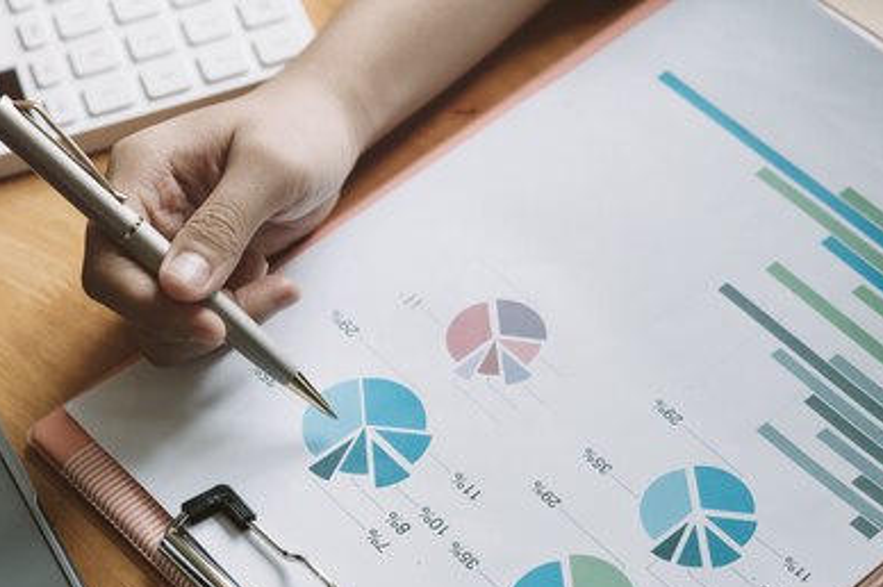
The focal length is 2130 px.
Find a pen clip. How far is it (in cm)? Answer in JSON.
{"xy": [64, 142], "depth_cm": 63.6}
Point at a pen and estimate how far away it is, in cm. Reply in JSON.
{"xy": [128, 228], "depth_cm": 63.2}
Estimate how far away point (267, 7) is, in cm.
71.9
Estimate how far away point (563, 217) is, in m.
0.684
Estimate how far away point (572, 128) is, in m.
0.705
